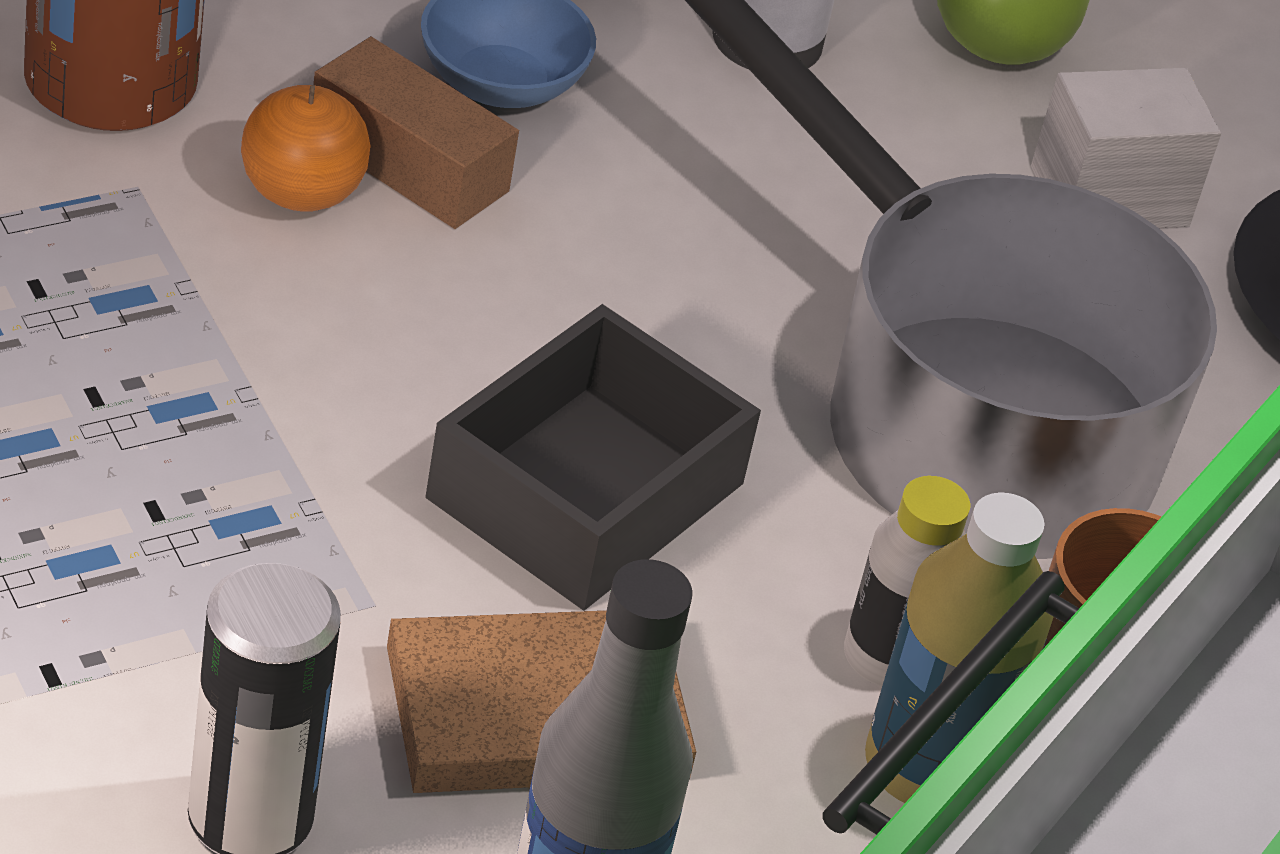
Prompt: Does the can seen at (262, 709) lie beyond 0.8 metres of the camera?
Response: yes

Prompt: Find the depth of the tray seen at (591, 454). Give it in m. Leave out the unit.
Response: 1.70

Prompt: Which has the lower depth value, the bottle seen at (618, 731) or the box seen at (1130, 140)?
Response: bottle

Prompt: What depth would a depth sensor at the camera report for the spot at pixel (451, 130) (m)? Leave out the unit.
Response: 1.79

Prompt: Guess how far the spot at pixel (515, 244) is from the lens. Give it in m. Leave out the unit.
Response: 1.81

